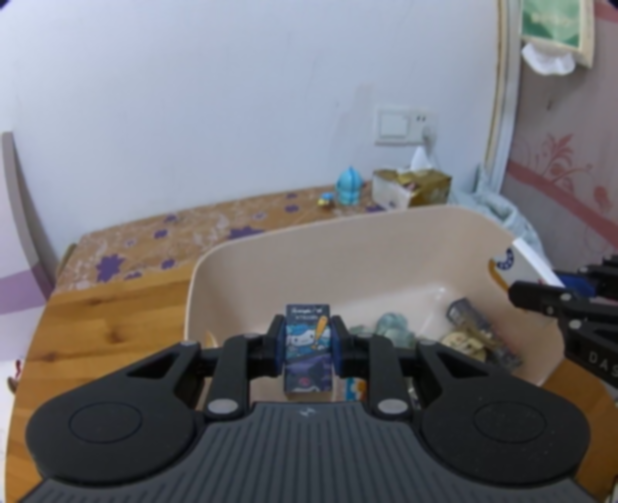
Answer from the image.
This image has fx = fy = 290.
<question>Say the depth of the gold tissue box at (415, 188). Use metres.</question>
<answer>0.47 m</answer>
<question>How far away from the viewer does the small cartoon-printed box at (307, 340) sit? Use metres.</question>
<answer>0.13 m</answer>
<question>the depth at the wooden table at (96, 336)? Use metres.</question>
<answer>0.29 m</answer>
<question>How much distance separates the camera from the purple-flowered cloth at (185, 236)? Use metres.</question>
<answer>0.47 m</answer>
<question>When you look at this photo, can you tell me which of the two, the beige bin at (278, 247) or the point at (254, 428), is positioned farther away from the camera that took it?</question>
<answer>the beige bin at (278, 247)</answer>
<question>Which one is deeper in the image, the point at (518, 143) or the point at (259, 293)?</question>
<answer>the point at (518, 143)</answer>
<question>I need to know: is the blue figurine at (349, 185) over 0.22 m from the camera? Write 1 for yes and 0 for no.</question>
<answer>1</answer>
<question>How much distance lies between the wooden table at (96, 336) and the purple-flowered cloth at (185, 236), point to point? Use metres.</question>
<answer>0.24 m</answer>
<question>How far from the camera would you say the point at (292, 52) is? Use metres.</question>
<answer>0.44 m</answer>
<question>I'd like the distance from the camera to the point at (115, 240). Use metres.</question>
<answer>0.47 m</answer>
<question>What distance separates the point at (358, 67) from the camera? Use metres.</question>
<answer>0.48 m</answer>
